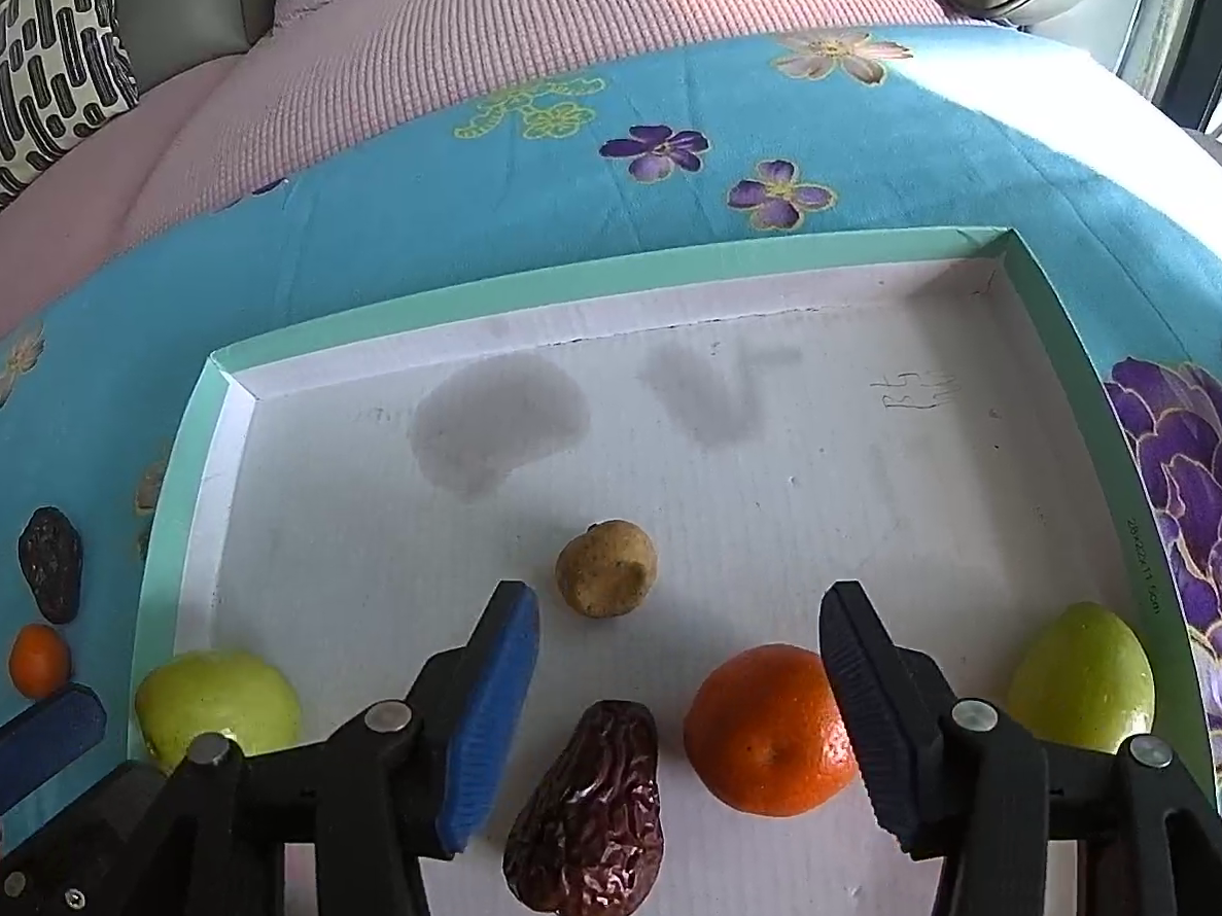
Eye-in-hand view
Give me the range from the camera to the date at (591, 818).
~4 inches
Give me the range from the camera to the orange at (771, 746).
~4 inches
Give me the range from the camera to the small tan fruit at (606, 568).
~6 inches
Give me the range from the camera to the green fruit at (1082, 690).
~4 inches
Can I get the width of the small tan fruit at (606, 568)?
~1 inch
